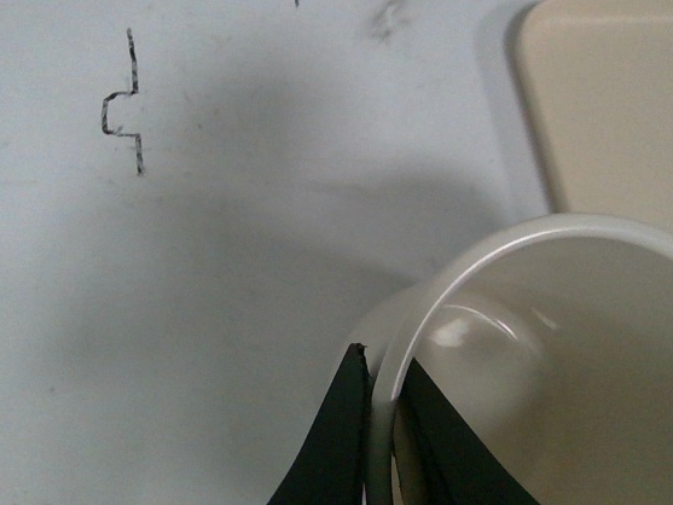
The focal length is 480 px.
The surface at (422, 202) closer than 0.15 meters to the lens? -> no
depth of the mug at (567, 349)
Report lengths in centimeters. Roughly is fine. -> 15 centimeters
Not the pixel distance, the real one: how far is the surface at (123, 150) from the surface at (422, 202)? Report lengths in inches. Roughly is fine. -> 5 inches
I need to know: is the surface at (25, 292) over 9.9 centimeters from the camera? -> yes
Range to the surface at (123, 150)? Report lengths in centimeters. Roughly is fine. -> 19 centimeters
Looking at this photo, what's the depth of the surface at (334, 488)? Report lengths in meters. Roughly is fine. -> 0.06 meters
